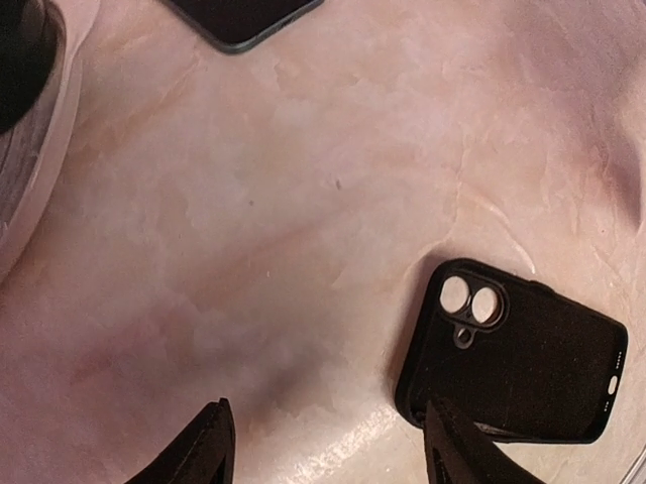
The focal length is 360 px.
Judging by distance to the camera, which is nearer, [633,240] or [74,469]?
[74,469]

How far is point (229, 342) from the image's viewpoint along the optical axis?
0.133 m

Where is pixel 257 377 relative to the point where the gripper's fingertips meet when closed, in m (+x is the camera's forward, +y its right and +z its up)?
(0.039, -0.027, -0.003)

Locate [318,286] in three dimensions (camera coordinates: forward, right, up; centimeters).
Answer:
(14.2, -0.2, -1.8)

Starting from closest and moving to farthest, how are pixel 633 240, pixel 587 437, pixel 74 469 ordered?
1. pixel 74 469
2. pixel 587 437
3. pixel 633 240

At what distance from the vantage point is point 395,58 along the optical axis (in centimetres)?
16.4

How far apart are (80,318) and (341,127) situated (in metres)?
0.141

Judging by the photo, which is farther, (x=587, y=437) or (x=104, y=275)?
(x=587, y=437)

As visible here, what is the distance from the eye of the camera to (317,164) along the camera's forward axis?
0.489 feet

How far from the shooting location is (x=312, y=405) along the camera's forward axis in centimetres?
13.5

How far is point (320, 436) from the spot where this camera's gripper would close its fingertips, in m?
0.050

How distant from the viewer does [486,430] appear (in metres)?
0.143

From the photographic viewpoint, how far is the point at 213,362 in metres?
0.131

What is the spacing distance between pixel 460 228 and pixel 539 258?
0.171ft

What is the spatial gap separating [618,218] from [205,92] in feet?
0.843

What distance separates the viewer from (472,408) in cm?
14.3

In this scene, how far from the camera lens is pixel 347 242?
14.7 centimetres

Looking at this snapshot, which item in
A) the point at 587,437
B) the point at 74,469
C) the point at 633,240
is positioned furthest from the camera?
the point at 633,240

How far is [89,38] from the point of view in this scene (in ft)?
0.454

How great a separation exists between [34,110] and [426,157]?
0.612 feet

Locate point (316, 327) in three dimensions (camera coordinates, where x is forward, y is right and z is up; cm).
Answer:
(14.0, -0.3, -3.4)

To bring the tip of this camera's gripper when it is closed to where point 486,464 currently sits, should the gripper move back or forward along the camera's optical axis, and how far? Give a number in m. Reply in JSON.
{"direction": "back", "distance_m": 0.037}

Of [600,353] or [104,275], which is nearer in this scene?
[104,275]

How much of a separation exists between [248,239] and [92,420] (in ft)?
0.352

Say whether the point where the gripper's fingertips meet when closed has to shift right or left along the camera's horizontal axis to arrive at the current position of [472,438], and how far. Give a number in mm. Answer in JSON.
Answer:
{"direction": "right", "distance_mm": 33}

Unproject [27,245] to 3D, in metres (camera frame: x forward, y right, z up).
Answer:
(0.122, -0.134, -0.001)

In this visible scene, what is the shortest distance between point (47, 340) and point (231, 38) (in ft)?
0.525
